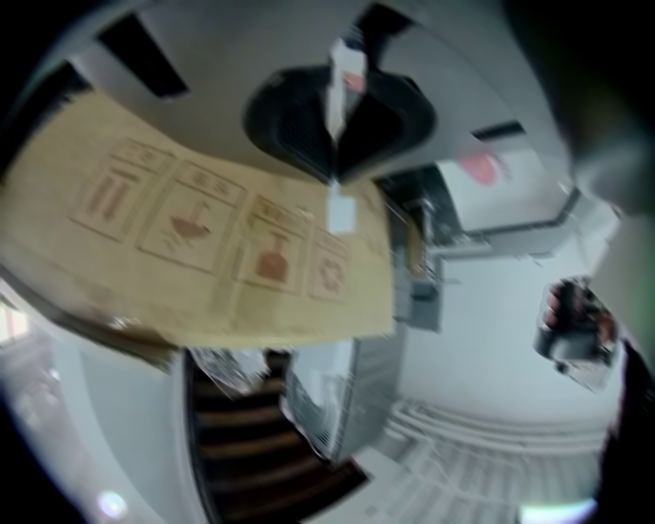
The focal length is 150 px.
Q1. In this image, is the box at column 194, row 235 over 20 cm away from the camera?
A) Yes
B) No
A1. B)

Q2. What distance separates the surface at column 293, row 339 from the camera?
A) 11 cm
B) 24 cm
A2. A)

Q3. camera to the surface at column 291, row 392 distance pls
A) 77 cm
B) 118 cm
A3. A)

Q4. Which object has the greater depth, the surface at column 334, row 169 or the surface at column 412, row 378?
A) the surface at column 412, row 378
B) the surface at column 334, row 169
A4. A)

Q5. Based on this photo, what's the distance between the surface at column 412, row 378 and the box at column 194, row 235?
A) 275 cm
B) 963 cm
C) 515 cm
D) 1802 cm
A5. A)

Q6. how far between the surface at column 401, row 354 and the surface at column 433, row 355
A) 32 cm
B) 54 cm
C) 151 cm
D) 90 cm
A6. C)

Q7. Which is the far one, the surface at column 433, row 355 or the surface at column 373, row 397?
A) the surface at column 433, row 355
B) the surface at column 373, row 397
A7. A)

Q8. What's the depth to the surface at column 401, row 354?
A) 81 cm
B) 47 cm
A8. A)

